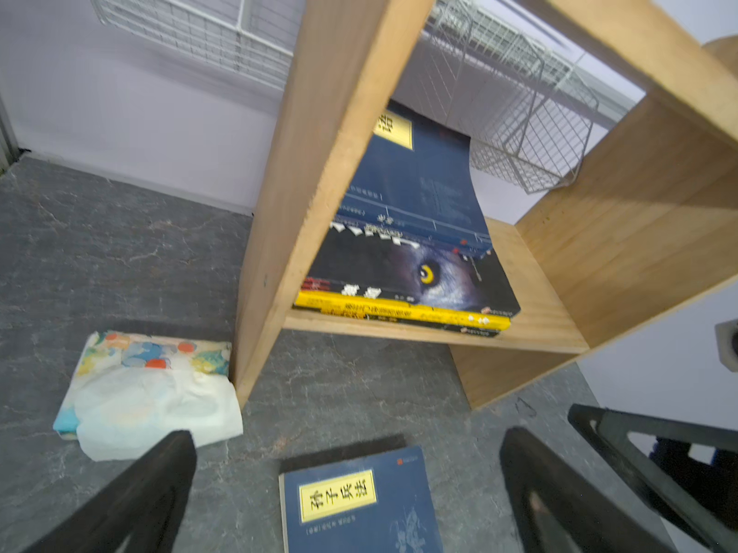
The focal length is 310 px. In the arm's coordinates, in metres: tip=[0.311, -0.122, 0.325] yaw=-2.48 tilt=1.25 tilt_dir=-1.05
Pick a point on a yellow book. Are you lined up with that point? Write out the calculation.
Yellow book: pixel (328, 302)
Spot straight below the gripper: (212, 548)
Error right in the image ≈ 0.023 m
Error up in the image ≈ 0.114 m
Image right, in the arm's axes = (cos(yaw), sin(yaw)) = (cos(-2.48), sin(-2.48)) = (-0.789, -0.614)
Image up, in the arm's axes = (-sin(yaw), cos(yaw)) = (0.614, -0.789)
Move = error right × image right + error up × image up = 0.023 × (-0.789, -0.614) + 0.114 × (0.614, -0.789) = (0.052, -0.104) m
Target = tip + move = (0.311, -0.122) + (0.052, -0.104) = (0.363, -0.226) m
Length of the move = √(0.052² + (-0.104)²) = 0.116 m
Lined up (within 0.02 m)? 0.116 ≥ 0.02, so no
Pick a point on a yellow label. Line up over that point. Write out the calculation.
Yellow label: pixel (341, 494)
Spot straight below the gripper: (212, 548)
Error right in the image ≈ 0.127 m
Error up in the image ≈ 0.046 m
Image right, in the arm's axes = (cos(yaw), sin(yaw)) = (cos(-2.48), sin(-2.48)) = (-0.789, -0.614)
Image up, in the arm's axes = (-sin(yaw), cos(yaw)) = (0.614, -0.789)
Move = error right × image right + error up × image up = 0.127 × (-0.789, -0.614) + 0.046 × (0.614, -0.789) = (-0.072, -0.114) m
Target = tip + move = (0.311, -0.122) + (-0.072, -0.114) = (0.239, -0.236) m
Length of the move = √((-0.072)² + (-0.114)²) = 0.135 m
Lined up to begin with (within 0.02 m)? 0.135 ≥ 0.02, so no
